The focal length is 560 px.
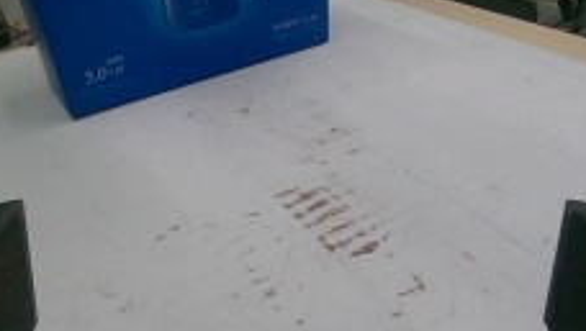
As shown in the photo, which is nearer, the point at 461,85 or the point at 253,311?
the point at 253,311

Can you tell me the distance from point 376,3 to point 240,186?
0.367 metres

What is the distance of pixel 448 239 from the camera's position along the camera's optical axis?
0.282 meters

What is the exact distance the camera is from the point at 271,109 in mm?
423

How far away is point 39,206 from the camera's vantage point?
33.3 centimetres

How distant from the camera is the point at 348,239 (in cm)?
28.7

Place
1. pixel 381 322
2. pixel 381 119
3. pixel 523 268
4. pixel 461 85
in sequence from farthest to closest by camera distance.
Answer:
pixel 461 85, pixel 381 119, pixel 523 268, pixel 381 322

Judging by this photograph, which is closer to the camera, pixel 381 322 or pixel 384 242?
pixel 381 322

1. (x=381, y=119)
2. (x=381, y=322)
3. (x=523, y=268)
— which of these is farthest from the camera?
(x=381, y=119)

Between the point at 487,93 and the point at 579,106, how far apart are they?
0.193 feet

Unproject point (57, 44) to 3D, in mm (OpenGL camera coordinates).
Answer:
(-174, 90, -401)

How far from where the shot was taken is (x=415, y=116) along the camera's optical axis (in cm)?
39.5

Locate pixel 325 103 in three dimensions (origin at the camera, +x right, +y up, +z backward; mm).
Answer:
(23, 46, -424)

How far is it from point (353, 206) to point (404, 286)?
0.215 feet

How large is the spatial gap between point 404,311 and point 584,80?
27.1cm

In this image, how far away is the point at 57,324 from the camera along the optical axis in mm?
248

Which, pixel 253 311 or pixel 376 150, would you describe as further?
pixel 376 150

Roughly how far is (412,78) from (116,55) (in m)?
0.231

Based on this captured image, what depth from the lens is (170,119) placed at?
422 millimetres

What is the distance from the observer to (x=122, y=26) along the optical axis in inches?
16.58

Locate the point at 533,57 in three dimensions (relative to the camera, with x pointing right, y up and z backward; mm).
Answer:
(189, 85, -467)

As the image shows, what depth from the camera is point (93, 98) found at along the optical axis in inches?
17.01

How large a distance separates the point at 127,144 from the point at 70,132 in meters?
0.058
